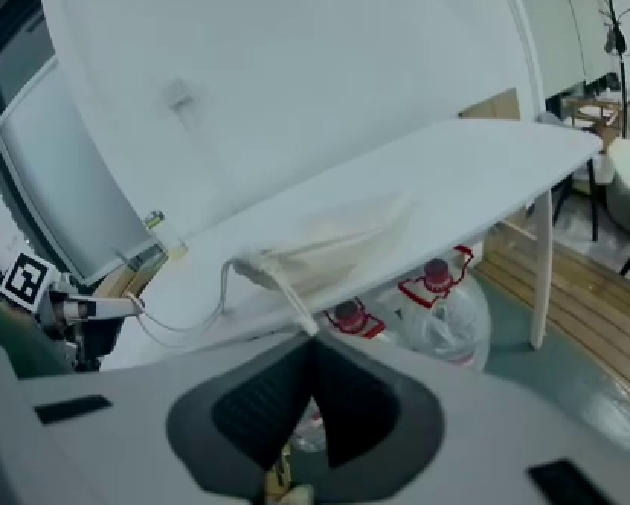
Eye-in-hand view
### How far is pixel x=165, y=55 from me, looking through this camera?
0.543 m

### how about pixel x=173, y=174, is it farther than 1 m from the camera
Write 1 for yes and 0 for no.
0

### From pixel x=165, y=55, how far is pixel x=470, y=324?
1.260 m

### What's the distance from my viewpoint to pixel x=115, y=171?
0.683 m

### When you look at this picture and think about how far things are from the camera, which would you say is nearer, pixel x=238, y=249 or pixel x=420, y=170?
pixel x=420, y=170

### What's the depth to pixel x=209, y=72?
0.616 m

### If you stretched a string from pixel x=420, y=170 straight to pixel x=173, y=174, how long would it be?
0.835 m

